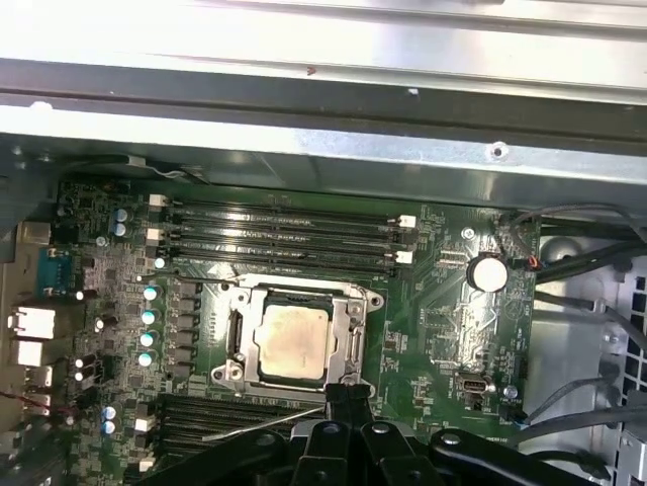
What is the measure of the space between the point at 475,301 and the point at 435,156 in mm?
171

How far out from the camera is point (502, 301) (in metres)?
0.245

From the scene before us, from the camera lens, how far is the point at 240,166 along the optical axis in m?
0.204

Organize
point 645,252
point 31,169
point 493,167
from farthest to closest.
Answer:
point 645,252, point 31,169, point 493,167

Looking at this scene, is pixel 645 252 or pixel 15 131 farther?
pixel 645 252

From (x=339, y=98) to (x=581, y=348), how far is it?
9.82 inches

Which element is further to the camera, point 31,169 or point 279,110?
point 31,169

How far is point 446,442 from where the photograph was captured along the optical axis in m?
0.106

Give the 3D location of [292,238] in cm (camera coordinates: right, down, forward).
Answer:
(-1.8, -0.6, 24.8)

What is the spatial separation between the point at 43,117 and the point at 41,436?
0.777 ft

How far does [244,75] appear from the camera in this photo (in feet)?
0.324

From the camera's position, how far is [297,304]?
0.245m

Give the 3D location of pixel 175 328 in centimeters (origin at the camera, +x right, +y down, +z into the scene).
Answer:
(-9.2, 5.1, 25.2)

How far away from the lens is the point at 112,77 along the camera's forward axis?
0.100 metres

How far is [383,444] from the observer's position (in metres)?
0.105

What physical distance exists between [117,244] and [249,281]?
8.8cm

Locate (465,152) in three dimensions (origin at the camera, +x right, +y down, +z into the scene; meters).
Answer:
(0.035, -0.023, 0.098)

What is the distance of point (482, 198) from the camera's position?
21.8cm

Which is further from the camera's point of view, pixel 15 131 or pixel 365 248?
pixel 365 248

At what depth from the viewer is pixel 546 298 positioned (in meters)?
0.255

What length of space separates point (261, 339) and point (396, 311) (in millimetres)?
85

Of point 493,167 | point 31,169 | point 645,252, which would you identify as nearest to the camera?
point 493,167

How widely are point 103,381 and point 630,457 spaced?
12.74 inches
